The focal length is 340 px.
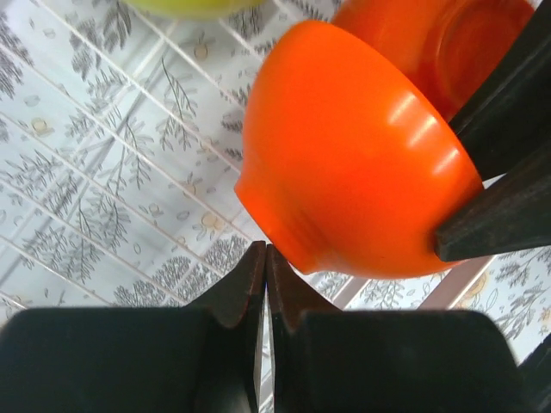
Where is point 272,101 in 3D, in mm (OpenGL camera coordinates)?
(1, 33, -104)

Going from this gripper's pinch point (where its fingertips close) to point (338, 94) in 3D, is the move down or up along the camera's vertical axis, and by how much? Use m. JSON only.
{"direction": "up", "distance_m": 0.049}

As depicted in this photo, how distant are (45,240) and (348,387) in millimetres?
241

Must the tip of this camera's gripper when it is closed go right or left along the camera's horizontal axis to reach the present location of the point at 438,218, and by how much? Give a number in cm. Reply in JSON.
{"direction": "right", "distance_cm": 4.7}

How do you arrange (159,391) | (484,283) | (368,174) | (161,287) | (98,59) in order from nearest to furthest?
(159,391) → (368,174) → (98,59) → (161,287) → (484,283)

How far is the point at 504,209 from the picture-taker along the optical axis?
0.08 m

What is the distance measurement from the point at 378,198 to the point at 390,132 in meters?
0.02

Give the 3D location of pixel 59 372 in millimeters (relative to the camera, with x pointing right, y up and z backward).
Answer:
(-19, -15, -30)

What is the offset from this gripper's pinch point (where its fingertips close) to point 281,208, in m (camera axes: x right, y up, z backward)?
(0.006, 0.018, 0.037)

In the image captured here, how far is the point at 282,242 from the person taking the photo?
116mm

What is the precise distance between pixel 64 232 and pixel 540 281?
396mm

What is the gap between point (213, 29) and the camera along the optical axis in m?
0.21

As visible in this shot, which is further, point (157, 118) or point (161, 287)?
point (161, 287)

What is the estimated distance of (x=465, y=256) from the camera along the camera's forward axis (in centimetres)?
9.0

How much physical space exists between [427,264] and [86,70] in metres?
0.21

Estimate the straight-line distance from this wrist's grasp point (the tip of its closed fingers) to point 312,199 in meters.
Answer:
0.06

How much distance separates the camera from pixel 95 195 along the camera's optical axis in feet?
0.71

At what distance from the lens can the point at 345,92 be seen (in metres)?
0.09

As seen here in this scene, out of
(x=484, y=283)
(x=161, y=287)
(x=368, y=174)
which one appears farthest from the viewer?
(x=484, y=283)

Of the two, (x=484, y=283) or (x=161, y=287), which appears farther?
(x=484, y=283)

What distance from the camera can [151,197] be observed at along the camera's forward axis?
223 mm

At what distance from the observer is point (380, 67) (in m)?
0.08

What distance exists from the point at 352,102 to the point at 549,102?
54mm

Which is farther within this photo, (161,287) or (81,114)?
(161,287)

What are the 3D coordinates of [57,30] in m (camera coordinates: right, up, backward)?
(-0.122, 0.103, -0.192)

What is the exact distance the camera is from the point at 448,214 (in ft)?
0.29
